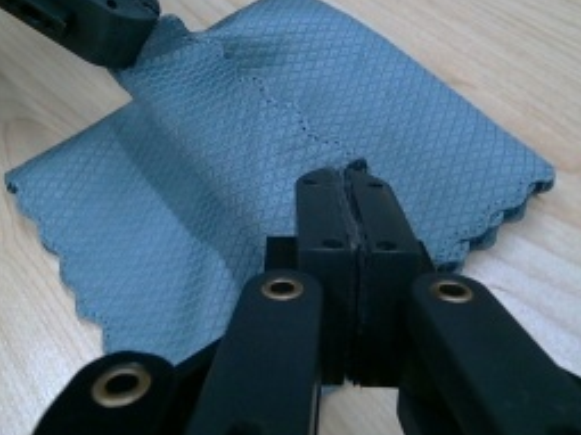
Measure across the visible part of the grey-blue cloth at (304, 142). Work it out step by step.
True size ≈ 13.0 cm
Endpoints: (41, 233), (452, 92)
Apparent size = √((452 - 41)² + (233 - 92)²) = 435 px
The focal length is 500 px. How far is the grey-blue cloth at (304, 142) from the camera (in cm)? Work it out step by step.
Distance from the camera = focal length × true size / apparent size = 500 × 13.0 / 435 = 14.9 cm
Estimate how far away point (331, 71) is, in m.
0.148
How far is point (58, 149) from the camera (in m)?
0.165
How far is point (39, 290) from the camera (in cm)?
14.4
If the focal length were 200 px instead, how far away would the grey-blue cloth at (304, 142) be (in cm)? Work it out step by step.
Distance from the camera = focal length × true size / apparent size = 200 × 13.0 / 435 = 6.0 cm
